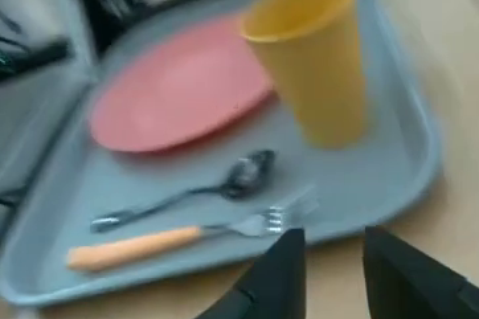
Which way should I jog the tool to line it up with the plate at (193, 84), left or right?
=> Left
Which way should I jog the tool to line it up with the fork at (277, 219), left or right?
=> Left
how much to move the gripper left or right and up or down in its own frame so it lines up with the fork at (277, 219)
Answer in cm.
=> 2.8cm to the left, 7.7cm down
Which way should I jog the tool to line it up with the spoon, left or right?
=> Left
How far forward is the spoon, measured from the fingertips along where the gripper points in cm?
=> 21.7cm
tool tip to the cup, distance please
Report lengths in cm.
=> 19.4cm
